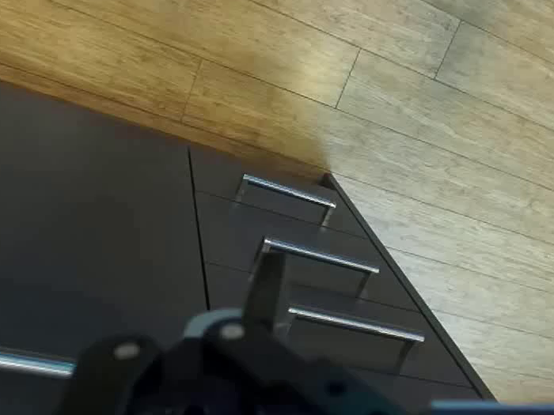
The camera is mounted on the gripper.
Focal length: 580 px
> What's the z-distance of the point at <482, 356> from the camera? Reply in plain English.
Estimated at 5.8 feet.
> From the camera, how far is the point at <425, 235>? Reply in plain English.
That's 5.0 feet.
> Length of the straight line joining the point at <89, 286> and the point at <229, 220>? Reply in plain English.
Approximately 1.1 feet.
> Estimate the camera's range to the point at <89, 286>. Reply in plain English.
Looks like 1.9 feet.
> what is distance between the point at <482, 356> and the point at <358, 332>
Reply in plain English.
About 4.1 feet, straight-line.
